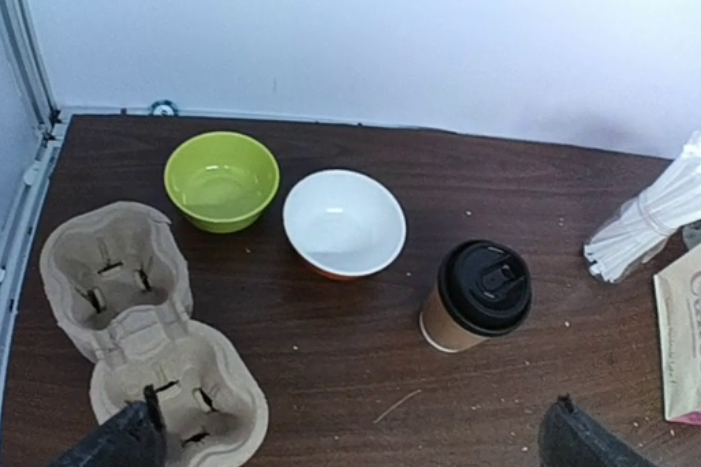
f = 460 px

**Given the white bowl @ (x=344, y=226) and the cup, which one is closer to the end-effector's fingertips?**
cup

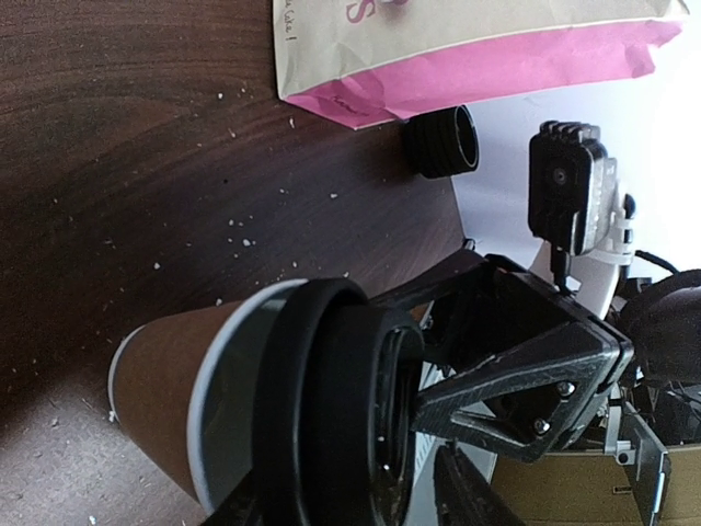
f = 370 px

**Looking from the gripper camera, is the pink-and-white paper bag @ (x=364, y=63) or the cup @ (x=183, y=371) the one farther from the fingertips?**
pink-and-white paper bag

